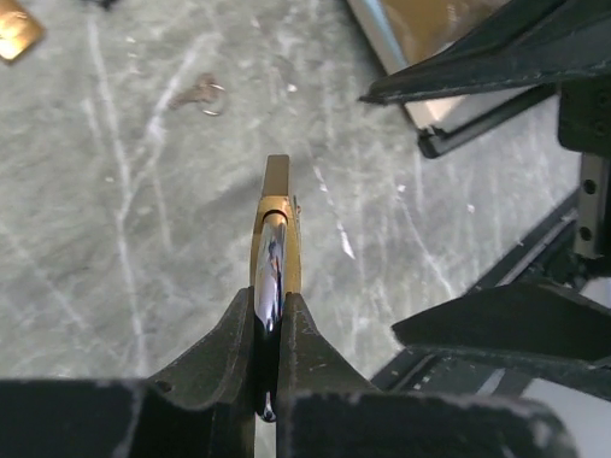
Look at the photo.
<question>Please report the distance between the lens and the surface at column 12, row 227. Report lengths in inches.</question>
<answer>10.4in.</answer>
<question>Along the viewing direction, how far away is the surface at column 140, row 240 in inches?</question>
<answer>12.1in.</answer>
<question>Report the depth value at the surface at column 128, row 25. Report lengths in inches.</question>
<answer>12.2in.</answer>
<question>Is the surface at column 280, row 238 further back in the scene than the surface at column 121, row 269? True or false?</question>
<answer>False.</answer>
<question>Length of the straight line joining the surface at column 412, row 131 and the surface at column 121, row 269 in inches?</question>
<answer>11.9in.</answer>
